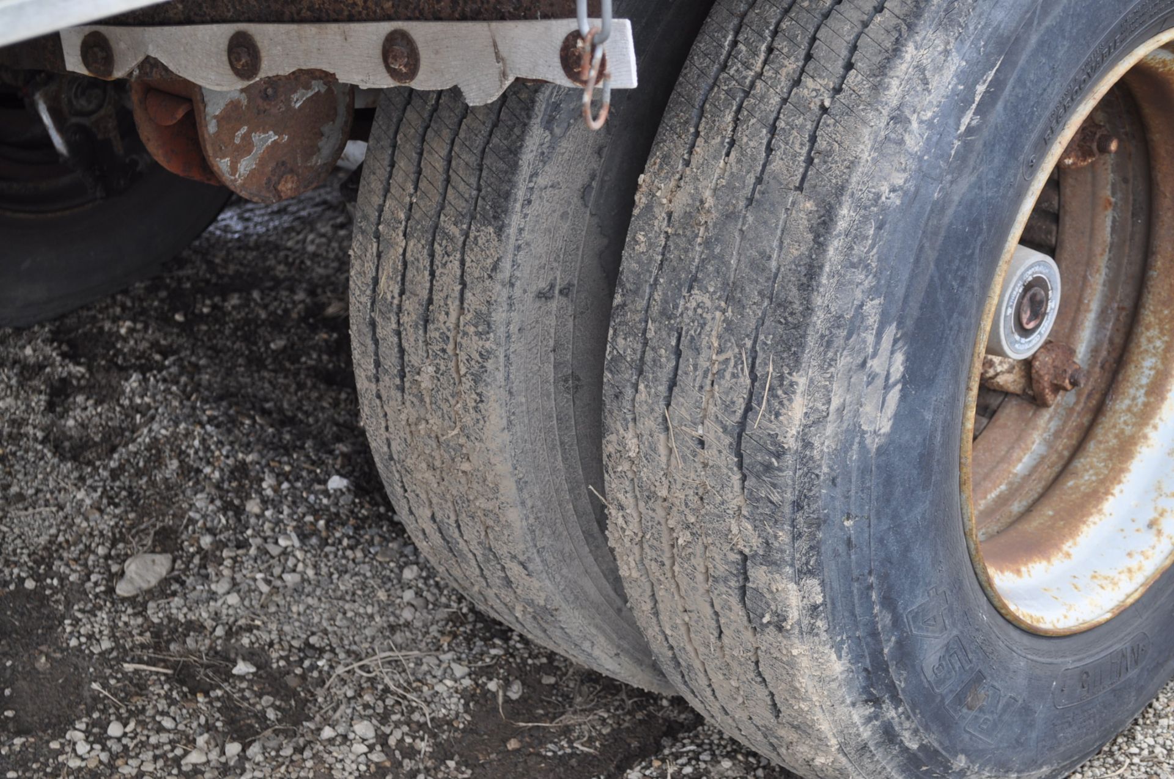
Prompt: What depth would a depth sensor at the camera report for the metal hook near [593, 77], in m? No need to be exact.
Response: 1.5 m

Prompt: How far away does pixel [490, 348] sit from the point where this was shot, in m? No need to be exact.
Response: 1.9 m

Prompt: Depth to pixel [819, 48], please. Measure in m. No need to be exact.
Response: 1.7 m

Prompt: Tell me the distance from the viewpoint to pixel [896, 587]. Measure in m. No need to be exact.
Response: 1.8 m

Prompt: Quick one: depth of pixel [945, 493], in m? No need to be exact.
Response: 1.9 m

